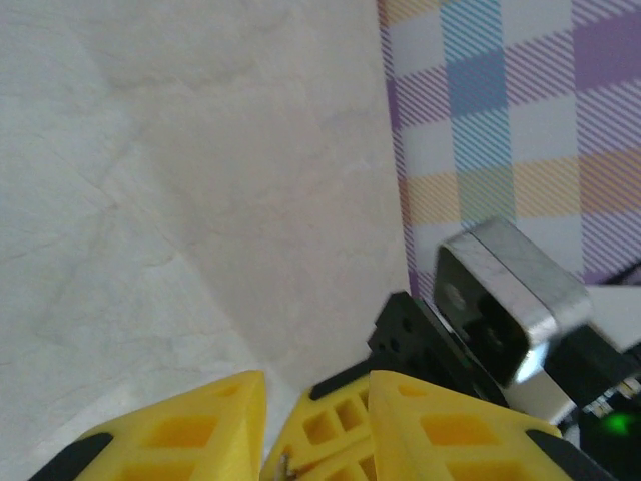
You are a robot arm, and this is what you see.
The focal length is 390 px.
Operator: I need the actual distance from the surface at [597, 106] to the surface at [116, 26], not the on-screen one. Measure in centimeters. Leave out the unit.
Robot: 60.5
Operator: In terms of depth, which comes first from the camera: the surface at [597, 106] or the surface at [198, 127]?
Robot: surface at [198, 127]
Operator: Estimate how far from the lens the surface at [624, 451] is. Measure in centimeters. Leave out the unit.
Robot: 19.2
Operator: How much distance separates the camera from the surface at [230, 29] (centimeters)? Leave out the unit.
Robot: 35.2
Operator: How far apart, point to point, are the surface at [230, 29] and the surface at [624, 451] (centimeters)? Leave out the unit.
Robot: 40.5
Operator: How far away from the viewer does the surface at [118, 343] sit (centimeters)? Leave out the unit.
Robot: 26.0
Operator: Could you tell me how far apart the surface at [198, 127] and the surface at [144, 318] really are (centimeters)? Leave out the unit.
Robot: 15.5
